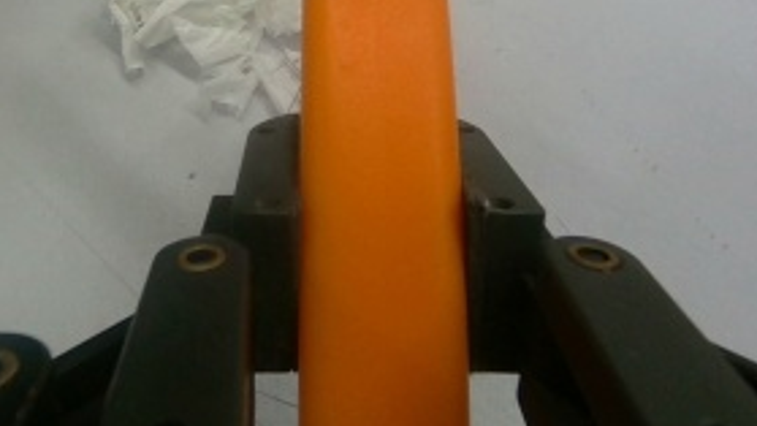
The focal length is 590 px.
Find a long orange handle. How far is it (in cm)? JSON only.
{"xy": [383, 359], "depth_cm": 7.4}
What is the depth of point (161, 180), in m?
0.229
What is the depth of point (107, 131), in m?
0.242
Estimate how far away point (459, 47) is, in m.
0.262
